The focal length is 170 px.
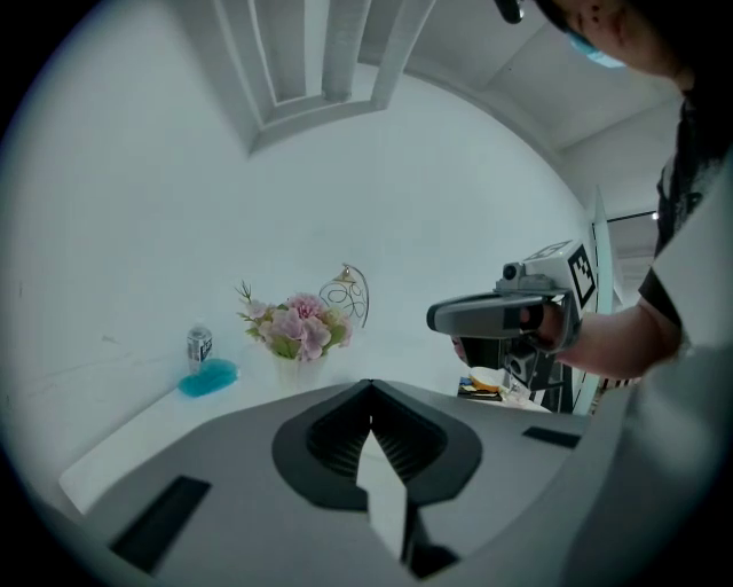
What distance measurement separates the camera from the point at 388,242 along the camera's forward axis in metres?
0.614

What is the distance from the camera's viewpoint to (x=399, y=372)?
630 mm

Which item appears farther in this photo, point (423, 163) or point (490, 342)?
point (423, 163)

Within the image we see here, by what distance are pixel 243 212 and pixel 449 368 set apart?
3.383ft

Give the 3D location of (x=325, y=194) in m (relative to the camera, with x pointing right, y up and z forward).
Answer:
(-0.152, 0.363, 0.570)

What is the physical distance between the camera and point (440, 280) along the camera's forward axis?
2.153 ft

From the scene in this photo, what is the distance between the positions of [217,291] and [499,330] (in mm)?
750

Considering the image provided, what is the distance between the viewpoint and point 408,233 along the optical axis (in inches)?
24.70

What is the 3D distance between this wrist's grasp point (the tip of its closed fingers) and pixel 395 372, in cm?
58.2

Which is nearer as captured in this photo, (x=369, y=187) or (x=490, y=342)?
(x=490, y=342)

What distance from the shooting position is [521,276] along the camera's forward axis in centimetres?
15.7

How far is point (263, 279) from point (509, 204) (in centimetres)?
123.9

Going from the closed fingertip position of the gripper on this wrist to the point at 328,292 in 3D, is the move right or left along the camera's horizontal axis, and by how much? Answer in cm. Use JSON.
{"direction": "left", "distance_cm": 10.4}

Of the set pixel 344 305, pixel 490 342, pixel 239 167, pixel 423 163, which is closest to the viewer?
pixel 490 342

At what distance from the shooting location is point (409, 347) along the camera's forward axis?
0.637 meters

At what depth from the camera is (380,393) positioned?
0.093 meters

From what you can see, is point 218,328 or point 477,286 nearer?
point 218,328

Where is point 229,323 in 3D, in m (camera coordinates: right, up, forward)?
(-0.485, -0.105, 0.510)

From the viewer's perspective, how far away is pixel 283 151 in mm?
535

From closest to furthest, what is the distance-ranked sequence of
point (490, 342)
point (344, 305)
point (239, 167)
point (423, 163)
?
point (490, 342) → point (344, 305) → point (239, 167) → point (423, 163)

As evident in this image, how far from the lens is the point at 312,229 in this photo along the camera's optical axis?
0.564 metres

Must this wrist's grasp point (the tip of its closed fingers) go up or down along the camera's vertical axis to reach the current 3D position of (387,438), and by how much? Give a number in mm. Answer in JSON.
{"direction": "down", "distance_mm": 31}

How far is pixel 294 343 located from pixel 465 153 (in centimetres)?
111.8

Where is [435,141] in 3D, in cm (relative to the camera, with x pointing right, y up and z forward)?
(33.6, 75.1, 65.4)

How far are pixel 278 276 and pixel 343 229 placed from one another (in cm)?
27.4

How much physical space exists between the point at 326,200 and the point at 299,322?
0.544 metres

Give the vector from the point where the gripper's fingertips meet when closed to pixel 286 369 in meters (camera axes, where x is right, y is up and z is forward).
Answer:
(-0.100, -0.033, 0.067)
